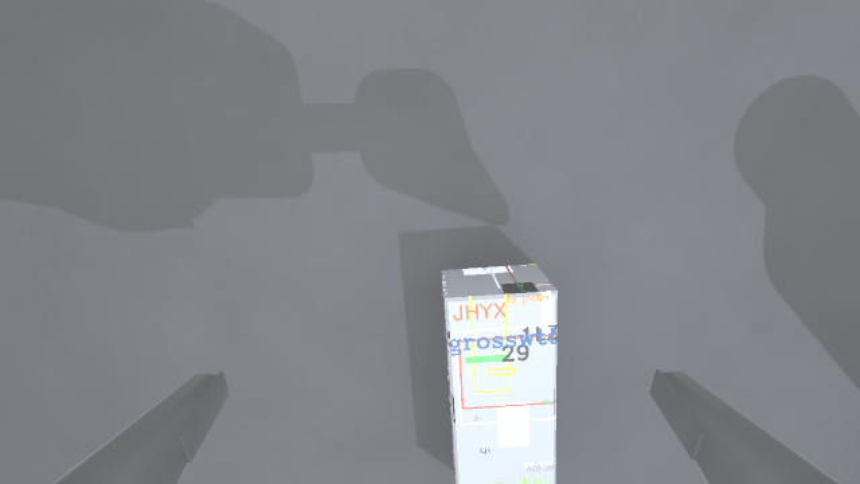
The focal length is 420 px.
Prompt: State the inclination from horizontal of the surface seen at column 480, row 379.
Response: 0°

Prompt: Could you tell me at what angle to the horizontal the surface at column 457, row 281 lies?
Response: 90°

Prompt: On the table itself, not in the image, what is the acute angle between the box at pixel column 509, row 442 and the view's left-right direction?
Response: 86°

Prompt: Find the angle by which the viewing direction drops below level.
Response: 75°

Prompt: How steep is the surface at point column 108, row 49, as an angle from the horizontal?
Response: 0°

